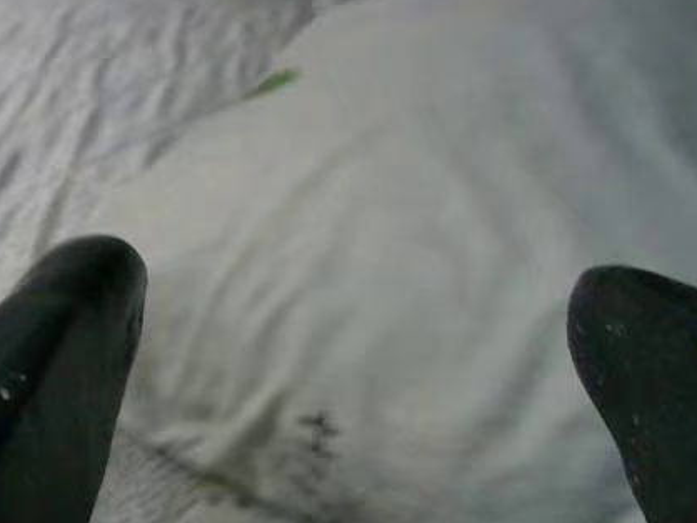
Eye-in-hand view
| camera-to-spot at pixel [45, 382] distance | 6.5 cm |
| depth to the spot at pixel [479, 325] | 24.1 cm |
| depth to the spot at pixel [456, 417] | 23.4 cm |
| measured distance the spot at pixel [631, 288] to the spot at pixel [456, 417] | 15.2 cm |
| straight-line distance the spot at pixel [45, 382] to the spot at pixel [72, 245] | 3.2 cm |
